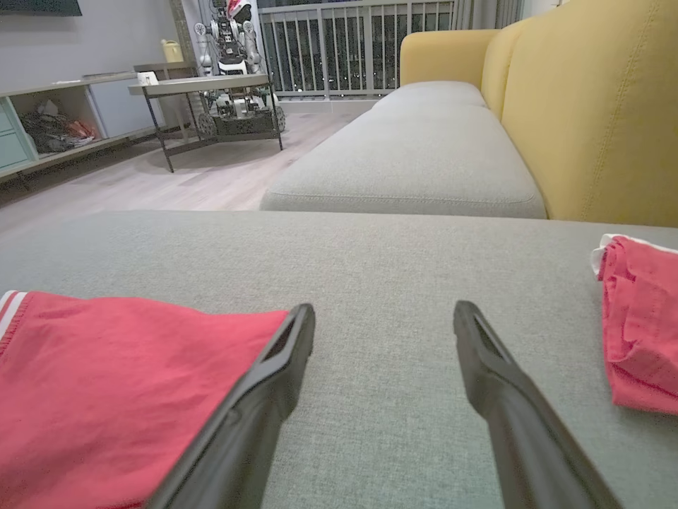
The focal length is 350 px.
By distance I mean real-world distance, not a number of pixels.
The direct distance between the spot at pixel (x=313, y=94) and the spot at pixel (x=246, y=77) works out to 5 ft.
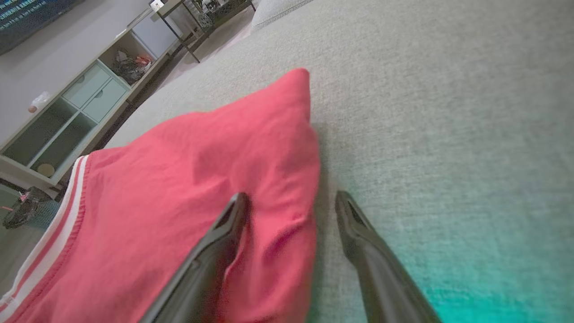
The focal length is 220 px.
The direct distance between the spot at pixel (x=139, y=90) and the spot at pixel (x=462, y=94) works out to 8 ft.
